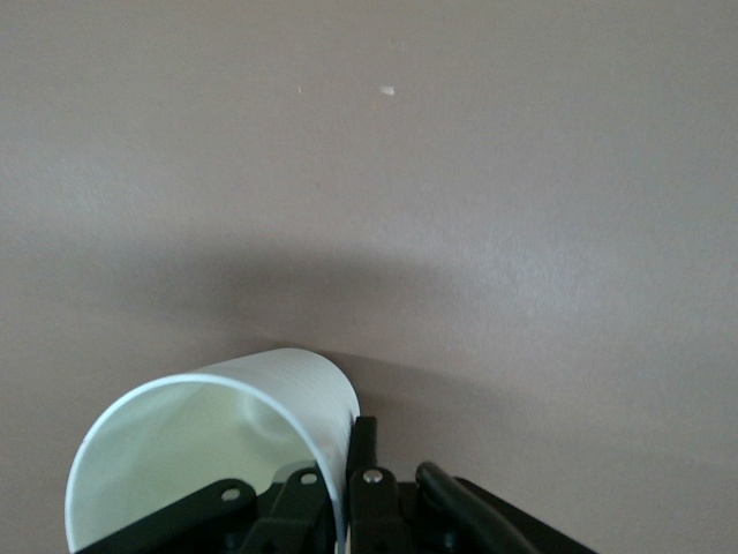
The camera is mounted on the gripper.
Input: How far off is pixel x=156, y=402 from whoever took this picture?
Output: Approximately 0.138 meters.
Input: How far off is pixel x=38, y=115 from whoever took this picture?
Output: Approximately 0.205 meters.
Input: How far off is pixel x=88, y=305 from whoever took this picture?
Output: Approximately 0.205 meters.
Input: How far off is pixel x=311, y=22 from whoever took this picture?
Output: Approximately 0.198 meters.
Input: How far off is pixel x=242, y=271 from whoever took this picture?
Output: Approximately 0.201 meters.
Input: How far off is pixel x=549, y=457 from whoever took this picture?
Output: Approximately 0.194 meters.
